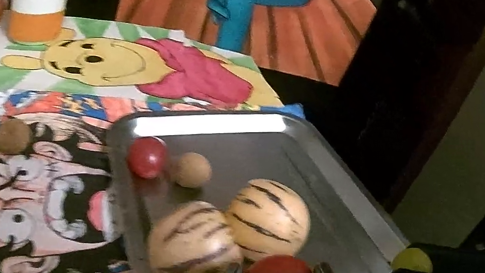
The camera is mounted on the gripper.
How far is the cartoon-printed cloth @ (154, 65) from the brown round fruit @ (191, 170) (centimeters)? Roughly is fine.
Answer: 24 cm
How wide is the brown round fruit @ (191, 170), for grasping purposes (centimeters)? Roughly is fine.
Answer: 3 cm
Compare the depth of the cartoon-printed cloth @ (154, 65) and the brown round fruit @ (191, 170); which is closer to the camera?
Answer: the brown round fruit
